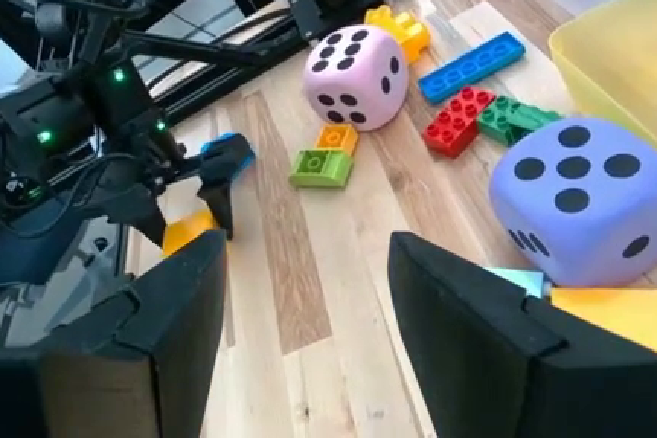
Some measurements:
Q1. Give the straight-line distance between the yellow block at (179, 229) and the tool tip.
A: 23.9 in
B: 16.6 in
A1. B

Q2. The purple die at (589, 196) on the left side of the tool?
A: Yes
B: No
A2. B

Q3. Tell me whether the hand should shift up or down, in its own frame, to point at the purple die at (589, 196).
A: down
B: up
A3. A

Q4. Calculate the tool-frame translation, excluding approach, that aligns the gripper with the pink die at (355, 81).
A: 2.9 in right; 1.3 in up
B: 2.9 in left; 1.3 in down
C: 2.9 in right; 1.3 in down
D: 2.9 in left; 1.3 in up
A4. C

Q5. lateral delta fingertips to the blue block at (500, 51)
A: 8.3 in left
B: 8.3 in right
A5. B

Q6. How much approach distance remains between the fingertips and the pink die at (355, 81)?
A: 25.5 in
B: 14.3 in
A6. B

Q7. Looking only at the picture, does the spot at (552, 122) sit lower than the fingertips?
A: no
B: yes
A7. A

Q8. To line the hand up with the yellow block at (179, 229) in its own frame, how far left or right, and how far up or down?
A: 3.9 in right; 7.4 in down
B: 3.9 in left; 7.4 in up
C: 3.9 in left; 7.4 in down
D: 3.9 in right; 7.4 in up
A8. C

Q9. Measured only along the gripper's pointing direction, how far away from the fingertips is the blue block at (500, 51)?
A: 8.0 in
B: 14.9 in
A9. B

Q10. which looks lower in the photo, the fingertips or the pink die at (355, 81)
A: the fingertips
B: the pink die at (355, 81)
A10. A

